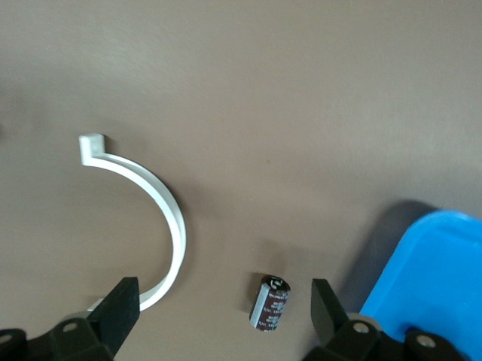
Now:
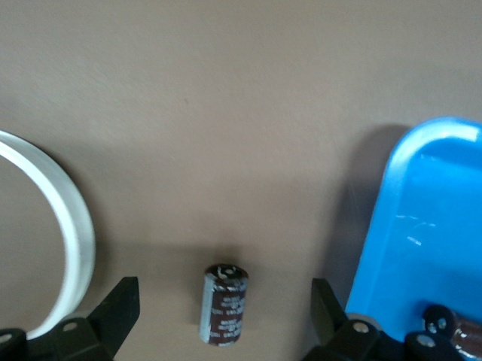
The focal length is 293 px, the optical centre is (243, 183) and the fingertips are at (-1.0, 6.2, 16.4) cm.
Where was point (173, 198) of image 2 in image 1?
[246, 228]
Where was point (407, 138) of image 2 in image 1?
[423, 221]
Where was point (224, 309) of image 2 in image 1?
[272, 309]
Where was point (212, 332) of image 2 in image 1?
[260, 322]
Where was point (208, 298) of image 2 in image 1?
[262, 300]
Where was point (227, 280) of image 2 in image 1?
[277, 290]
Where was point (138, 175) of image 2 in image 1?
[225, 211]
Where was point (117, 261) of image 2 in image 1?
[201, 263]
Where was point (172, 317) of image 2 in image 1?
[234, 307]
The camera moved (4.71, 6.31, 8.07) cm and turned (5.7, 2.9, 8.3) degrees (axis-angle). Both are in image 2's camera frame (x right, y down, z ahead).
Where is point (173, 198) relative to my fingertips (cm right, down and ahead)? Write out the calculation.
In image 1: (246, 228)
Lens distortion: small
Corrected for the turn = (246, 228) rotated by (-5.7, -2.9, -8.3) degrees = (240, 258)
Parallax in x = 240 − 173 = 67 px
Pixels from centre = 240 − 243 = -3 px
Depth = (focal length × move right − pixels from centre × move ahead) ÷ parallax = (293 × 4.71 − (-3) × 8.07) ÷ 67 = (1380.03 − (-24.21)) ÷ 67 = 1404.24 ÷ 67 = 21.0 cm
Right of the camera = (x − centre x) × depth ÷ focal length = (173 − 243) × 21.0 ÷ 293 = -5.0 cm
Down from the camera = (y − centre y) × depth ÷ focal length = (198 − 183) × 21.0 ÷ 293 = 1.1 cm
Offset = (right, down, depth) − fingertips = (-5.0, 1.1, 21.0) − (-1.0, 6.2, 16.4) = (-4.0, -5.1, 4.6) cm
Between the fingers? no
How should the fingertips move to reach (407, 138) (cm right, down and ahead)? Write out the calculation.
In image 1: (423, 221)
Lens distortion: small
Corrected for the turn = (423, 221) rotated by (-5.7, -2.9, -8.3) degrees = (411, 224)
Parallax in y = 224 − 138 = 86 px
Pixels from centre = 224 − 183 = 41 px
Depth = (focal length × move down − pixels from centre × move ahead) ÷ parallax = (293 × 6.31 − 41 × 8.07) ÷ 86 = (1848.83 − 330.87) ÷ 86 = 1517.96 ÷ 86 = 17.7 cm
Right of the camera = (x − centre x) × depth ÷ focal length = (407 − 243) × 17.7 ÷ 293 = 9.9 cm
Down from the camera = (y − centre y) × depth ÷ focal length = (138 − 183) × 17.7 ÷ 293 = -2.7 cm
Offset = (right, down, depth) − fingertips = (9.9, -2.7, 17.7) − (-1.0, 6.2, 16.4) = (10.9, -8.9, 1.3) cm
Between the fingers? no
